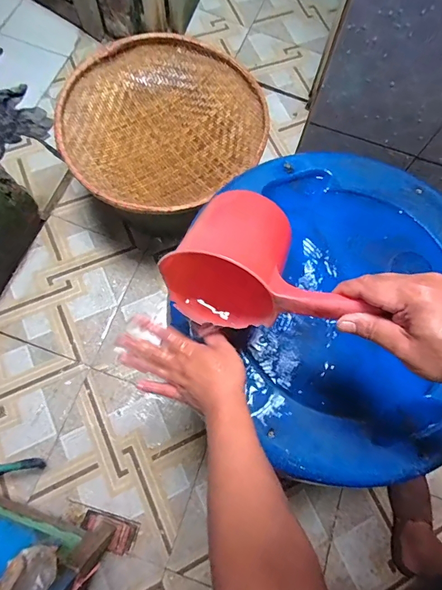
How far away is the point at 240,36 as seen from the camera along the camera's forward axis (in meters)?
1.52

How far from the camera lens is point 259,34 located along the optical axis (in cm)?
151.7

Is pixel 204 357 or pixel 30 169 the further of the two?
pixel 30 169

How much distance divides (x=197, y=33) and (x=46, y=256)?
43.05 inches

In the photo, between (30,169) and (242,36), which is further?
(242,36)

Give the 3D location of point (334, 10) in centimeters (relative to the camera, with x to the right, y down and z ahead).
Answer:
(47.8, -119.6, 153.3)

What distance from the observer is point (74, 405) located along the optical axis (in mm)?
1062

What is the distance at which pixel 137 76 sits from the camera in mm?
1069

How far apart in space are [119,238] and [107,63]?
500 mm

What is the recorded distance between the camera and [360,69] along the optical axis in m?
0.68

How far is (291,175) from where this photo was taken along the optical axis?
63.0cm

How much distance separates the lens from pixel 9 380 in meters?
1.06

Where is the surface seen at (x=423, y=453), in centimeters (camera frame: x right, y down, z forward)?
(27.9, 21.8, 50.2)

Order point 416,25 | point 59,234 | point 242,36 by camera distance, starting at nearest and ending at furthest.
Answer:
point 416,25 → point 59,234 → point 242,36

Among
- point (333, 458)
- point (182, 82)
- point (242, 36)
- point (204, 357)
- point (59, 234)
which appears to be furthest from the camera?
point (242, 36)

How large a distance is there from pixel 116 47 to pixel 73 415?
1.05 m

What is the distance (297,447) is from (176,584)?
0.73 meters

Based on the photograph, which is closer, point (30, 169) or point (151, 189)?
point (151, 189)

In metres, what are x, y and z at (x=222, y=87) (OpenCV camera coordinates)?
(0.004, -0.600, 1.059)

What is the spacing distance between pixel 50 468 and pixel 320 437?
83.1 centimetres

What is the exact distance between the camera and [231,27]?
4.974ft

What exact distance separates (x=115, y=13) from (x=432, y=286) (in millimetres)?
1500

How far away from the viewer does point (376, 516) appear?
103.5 cm
